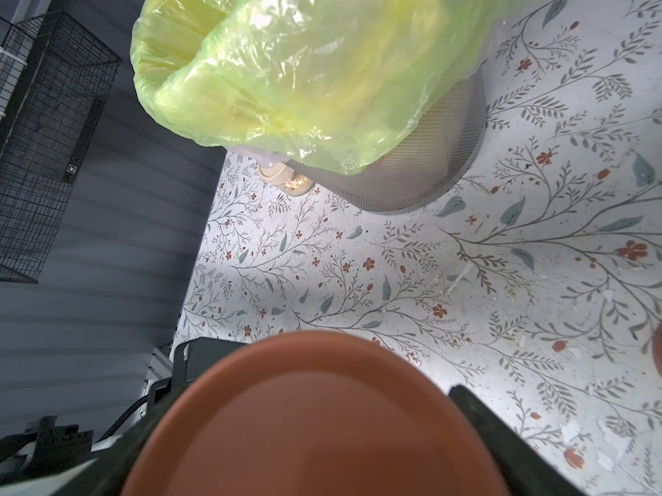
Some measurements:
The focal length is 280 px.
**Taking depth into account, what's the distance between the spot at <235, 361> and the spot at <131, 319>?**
70.6 cm.

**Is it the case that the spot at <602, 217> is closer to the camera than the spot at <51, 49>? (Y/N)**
Y.

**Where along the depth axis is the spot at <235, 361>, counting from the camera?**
7.0 cm.

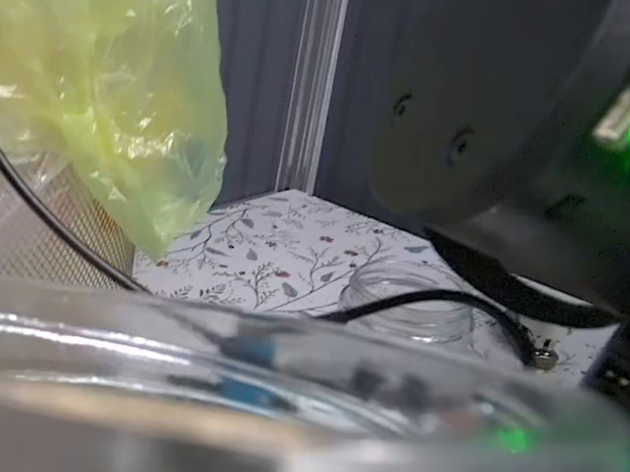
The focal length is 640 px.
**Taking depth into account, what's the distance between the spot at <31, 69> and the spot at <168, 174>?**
8.1 cm.

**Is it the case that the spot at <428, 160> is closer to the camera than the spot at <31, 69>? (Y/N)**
Y.

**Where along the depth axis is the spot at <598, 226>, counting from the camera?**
12.0 cm.

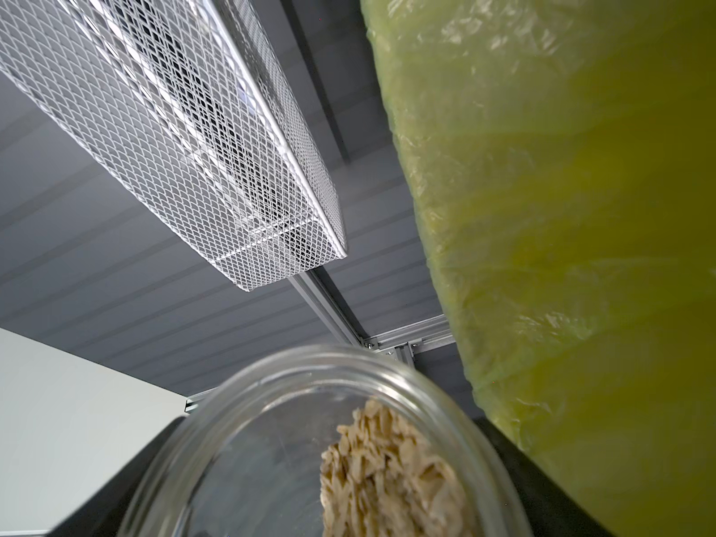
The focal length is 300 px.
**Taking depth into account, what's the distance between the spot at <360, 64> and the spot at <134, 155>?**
20.2 cm.

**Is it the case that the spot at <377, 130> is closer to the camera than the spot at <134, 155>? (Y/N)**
N.

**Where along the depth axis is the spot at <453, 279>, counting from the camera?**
17.8 cm.

